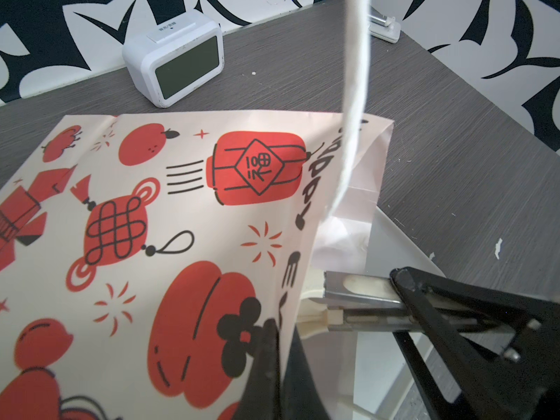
Checking: how far is the paper bag near column 151, row 218 from my camera right now? Roughly is fine. Reply in plain English.
Close to 0.17 m.

How far back from the lens is the surface at column 72, row 68? Roughly is fine. Reply in plain English.
0.35 m from the camera.

Is the surface at column 469, row 298 at less than 0.3 m from the camera? Answer yes or no.
Yes

Estimate the true distance between the surface at column 414, row 295 and the paper bag near column 151, row 218. Roughly is fine. Reply in plain English.
Looks like 0.18 m.

Along the viewing direction, how far away is the surface at column 210, row 238? Roughly is fine. Reply in plain English.
Approximately 0.15 m.

How far away does the surface at column 6, row 143 sit from the point where this was shot? Roughly is fine. Reply in plain English.
0.29 m, roughly.

Who's closer to the camera, the surface at column 487, row 400 or the surface at column 414, row 295? Reply in plain English.
It's the surface at column 487, row 400.

